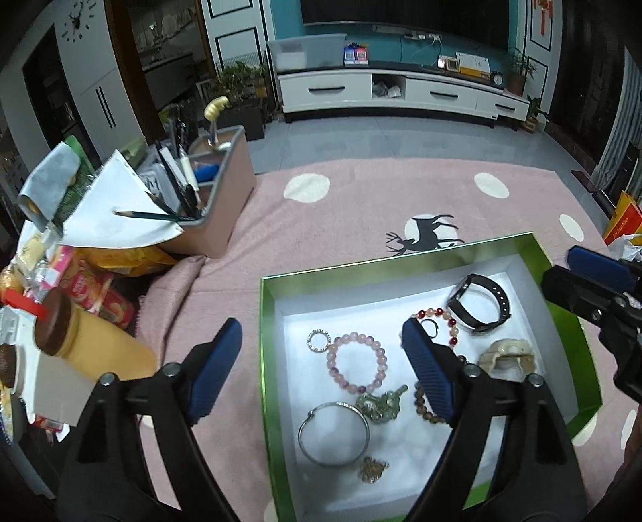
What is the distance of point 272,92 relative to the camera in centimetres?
148.0

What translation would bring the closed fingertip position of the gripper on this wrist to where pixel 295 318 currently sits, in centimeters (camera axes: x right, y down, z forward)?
(-2.5, 2.9, 10.7)

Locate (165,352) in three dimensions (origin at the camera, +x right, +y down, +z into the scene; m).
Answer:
(-0.175, 0.110, 0.220)

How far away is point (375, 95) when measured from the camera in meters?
1.420

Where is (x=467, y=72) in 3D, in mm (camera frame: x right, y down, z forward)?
(1170, -1451, 1302)

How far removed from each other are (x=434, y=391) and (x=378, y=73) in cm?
175.4

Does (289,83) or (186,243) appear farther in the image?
(289,83)

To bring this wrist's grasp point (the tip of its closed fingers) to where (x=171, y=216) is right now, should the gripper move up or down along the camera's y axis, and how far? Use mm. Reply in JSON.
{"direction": "up", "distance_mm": 78}

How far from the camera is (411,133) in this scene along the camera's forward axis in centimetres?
138.0

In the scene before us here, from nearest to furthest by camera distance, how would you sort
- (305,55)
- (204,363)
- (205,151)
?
(204,363)
(205,151)
(305,55)

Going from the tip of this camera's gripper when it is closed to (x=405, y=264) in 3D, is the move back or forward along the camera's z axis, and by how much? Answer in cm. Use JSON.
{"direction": "forward", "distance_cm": 6.3}

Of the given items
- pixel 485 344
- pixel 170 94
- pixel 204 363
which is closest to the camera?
pixel 204 363

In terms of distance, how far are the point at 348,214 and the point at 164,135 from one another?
261.3cm

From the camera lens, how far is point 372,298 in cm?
23.3

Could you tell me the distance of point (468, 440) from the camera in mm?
41

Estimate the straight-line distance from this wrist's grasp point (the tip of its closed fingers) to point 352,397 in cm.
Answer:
10.9

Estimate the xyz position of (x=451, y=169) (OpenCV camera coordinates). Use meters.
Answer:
(0.231, -0.150, 0.374)

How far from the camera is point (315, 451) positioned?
6.20 inches

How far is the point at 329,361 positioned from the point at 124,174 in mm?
350

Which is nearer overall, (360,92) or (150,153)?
(150,153)

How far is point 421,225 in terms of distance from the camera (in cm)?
30.3

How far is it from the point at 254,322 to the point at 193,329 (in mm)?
74

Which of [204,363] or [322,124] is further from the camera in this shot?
[322,124]

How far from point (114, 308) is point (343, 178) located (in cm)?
37.4

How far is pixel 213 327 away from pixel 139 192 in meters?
0.200

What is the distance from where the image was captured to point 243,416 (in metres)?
0.182

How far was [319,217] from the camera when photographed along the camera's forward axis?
325 millimetres
